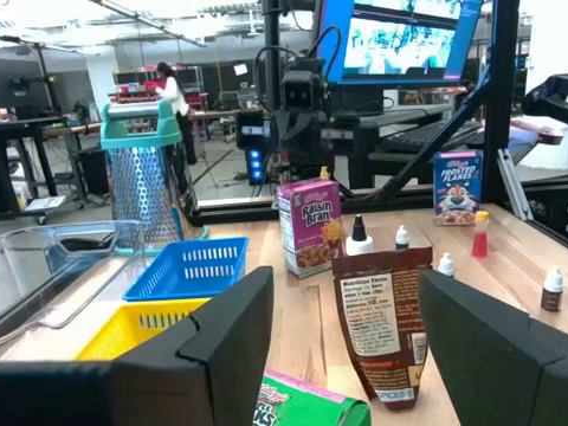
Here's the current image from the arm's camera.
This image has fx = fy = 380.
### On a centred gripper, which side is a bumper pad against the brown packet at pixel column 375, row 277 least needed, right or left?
Left.

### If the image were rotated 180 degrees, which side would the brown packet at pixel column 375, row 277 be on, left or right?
Left.

